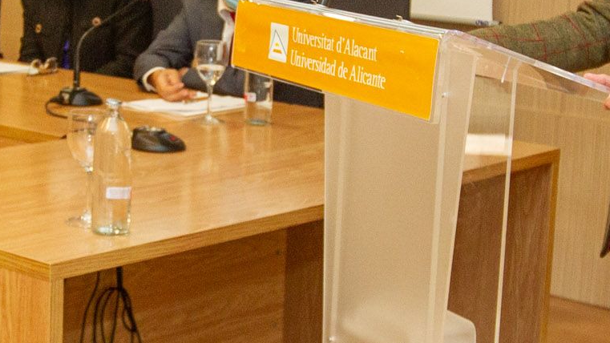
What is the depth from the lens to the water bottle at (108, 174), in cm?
210.5
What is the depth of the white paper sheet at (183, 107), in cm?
329.5
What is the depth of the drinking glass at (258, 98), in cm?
312.5
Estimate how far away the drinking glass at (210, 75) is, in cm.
308.2
